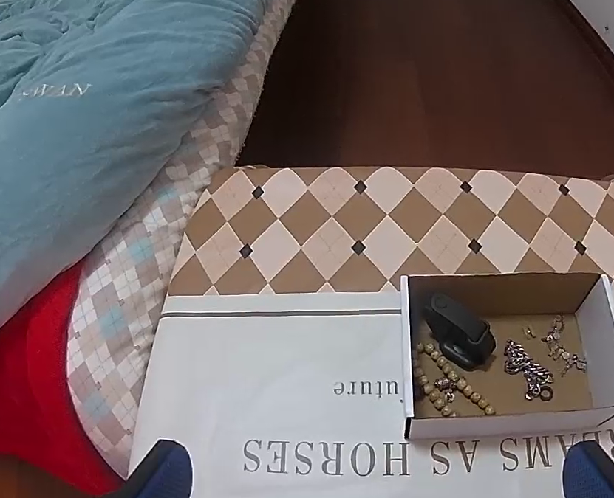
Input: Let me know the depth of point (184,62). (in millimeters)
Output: 536 millimeters
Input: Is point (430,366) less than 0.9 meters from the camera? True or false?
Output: True
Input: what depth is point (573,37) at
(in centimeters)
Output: 150.9 centimeters
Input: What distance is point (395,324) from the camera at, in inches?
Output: 16.3 inches
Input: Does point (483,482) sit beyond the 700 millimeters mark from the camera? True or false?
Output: False
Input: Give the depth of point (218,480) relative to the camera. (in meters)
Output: 0.354 meters
